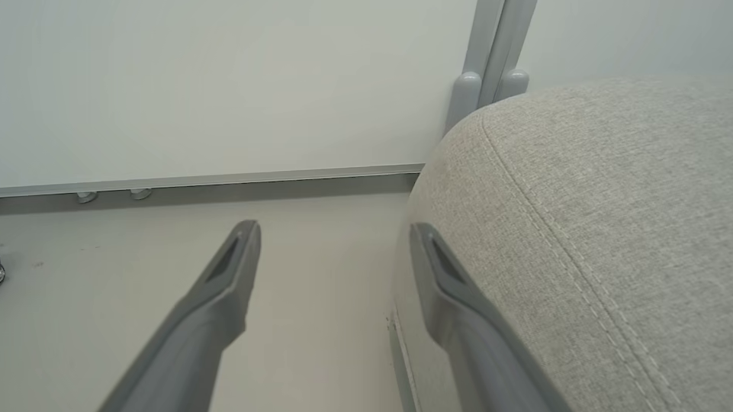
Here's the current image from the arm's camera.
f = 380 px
If I'm looking through this camera, how far away is point (383, 251)? Answer: 56.8cm from the camera.
Which is at a greater distance from the camera, point (526, 272) or the grey upright post at pixel (486, 20)? Answer: The grey upright post at pixel (486, 20), it's more distant.
How far away from the viewer does point (515, 226) sit? Answer: Roughly 20.6cm.
